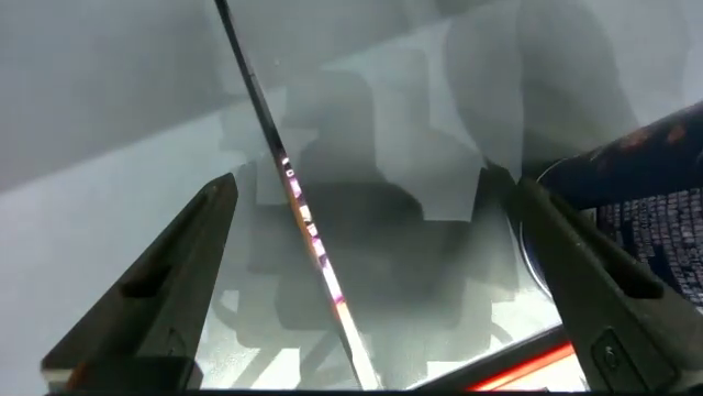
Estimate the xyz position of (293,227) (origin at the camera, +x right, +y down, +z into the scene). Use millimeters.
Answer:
(-24, 9, 150)

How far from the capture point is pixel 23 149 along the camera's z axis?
15.5 cm

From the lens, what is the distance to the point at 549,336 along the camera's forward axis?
0.142 m

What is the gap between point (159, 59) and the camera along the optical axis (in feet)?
0.529

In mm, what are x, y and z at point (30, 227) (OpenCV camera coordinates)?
(-136, 8, 150)

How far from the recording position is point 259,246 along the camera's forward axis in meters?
0.148

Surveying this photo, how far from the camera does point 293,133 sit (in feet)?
0.509

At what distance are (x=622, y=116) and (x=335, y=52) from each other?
0.128 m

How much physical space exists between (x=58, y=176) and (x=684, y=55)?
0.278 meters

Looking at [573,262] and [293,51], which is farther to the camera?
[293,51]

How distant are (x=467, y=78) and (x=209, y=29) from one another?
0.119 meters

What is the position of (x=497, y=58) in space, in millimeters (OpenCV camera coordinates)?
(65, -66, 159)

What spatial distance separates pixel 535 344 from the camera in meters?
0.141

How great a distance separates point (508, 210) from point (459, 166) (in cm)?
2.7

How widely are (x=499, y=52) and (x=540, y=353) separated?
0.128 m

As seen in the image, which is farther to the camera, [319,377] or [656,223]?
[319,377]

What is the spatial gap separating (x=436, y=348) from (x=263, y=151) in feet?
0.353

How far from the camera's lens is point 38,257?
14.8 centimetres

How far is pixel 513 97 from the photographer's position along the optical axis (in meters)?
0.156

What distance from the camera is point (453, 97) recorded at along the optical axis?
157 millimetres

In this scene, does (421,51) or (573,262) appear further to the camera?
(421,51)
